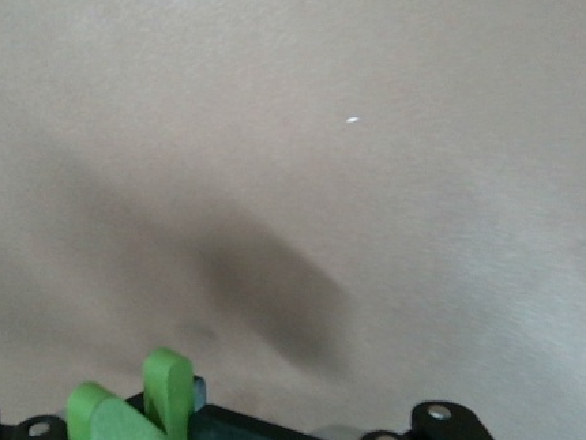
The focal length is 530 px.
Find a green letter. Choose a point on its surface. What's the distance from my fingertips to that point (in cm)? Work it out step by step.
Where the fingertips would meet: pixel (196, 402), depth ~ 16.4 cm
Green letter: pixel (108, 432), depth ~ 10.8 cm
Forward = object depth - fingertip depth = 10.8 - 16.4 = -5.6 cm
Right of the fingertips ~ -1.5 cm
Down from the fingertips ~ -1.5 cm
Distance = sqrt(forward**2 + right**2 + down**2) = sqrt((-5.6)**2 + (-1.5)**2 + (-1.5)**2) = 6.0 cm
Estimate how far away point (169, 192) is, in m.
0.154
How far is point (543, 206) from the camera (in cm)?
14.9
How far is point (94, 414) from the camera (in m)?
0.106
